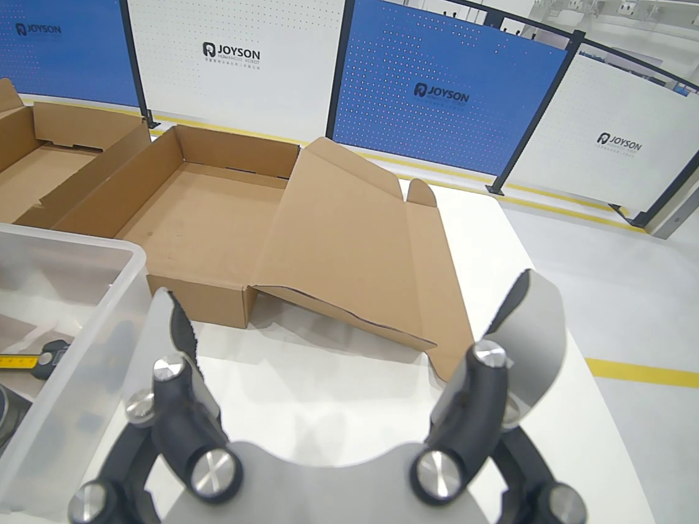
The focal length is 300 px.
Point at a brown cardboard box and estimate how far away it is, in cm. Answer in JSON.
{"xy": [334, 240], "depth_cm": 35.7}
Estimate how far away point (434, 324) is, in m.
0.355
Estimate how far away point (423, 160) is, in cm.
245.7
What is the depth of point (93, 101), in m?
2.303
